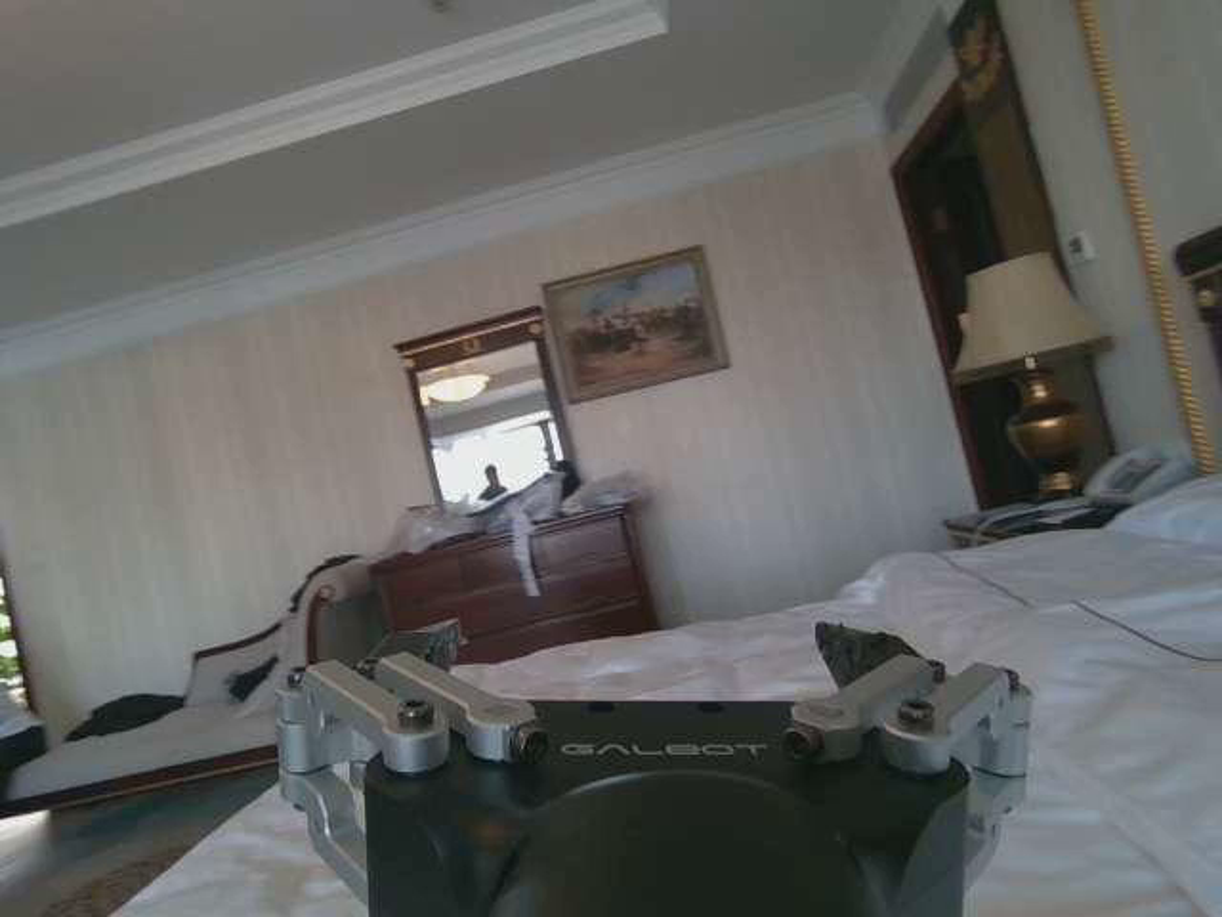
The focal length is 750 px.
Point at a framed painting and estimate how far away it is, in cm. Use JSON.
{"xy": [636, 321], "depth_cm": 367.1}
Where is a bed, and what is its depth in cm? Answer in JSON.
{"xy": [1089, 612], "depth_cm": 88.9}
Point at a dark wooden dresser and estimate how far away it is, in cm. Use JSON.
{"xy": [516, 577], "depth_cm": 321.6}
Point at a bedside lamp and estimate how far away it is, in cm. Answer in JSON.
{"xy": [1035, 363], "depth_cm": 220.2}
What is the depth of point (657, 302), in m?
3.664
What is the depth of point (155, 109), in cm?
262.1
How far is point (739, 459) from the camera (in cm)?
362.7
